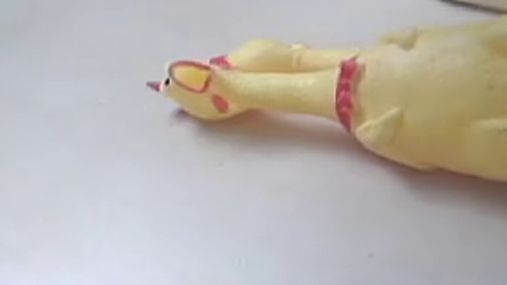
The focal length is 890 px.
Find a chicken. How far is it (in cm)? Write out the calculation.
Position in the image: (479, 100)
Endpoints: (442, 27), (449, 169)
Size in the image = √((449 − 442)² + (169 − 27)²) = 142 px
Physical size ≈ 7.8 cm
Depth = focal length × physical size / size in the image = 890 × 7.8 / 142 = 48.9 cm
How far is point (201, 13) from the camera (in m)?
0.74
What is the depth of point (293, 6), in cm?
70.7
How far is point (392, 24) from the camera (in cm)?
64.7
